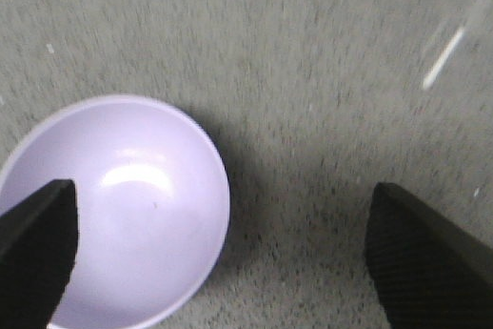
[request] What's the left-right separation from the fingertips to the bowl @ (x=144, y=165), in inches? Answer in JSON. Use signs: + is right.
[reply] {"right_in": -2.1}
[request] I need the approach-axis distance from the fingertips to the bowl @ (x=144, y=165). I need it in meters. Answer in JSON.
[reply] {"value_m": 0.177}
